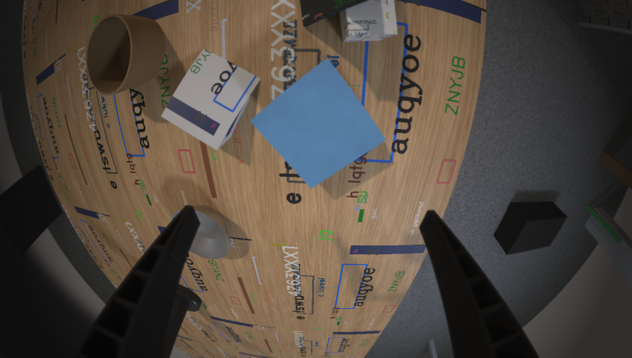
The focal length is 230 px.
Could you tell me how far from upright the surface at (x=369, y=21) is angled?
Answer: about 90 degrees
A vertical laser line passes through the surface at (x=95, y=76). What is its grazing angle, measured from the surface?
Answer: about 0 degrees
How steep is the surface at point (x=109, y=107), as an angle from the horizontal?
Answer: about 0 degrees
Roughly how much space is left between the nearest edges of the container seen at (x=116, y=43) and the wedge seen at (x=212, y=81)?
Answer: about 4.2 cm
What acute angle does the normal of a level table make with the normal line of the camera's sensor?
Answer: about 30 degrees
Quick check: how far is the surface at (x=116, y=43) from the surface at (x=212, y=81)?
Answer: about 14.9 cm
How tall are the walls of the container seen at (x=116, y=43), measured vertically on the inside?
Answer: about 5.1 cm
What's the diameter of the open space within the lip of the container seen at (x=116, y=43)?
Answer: about 7.7 cm
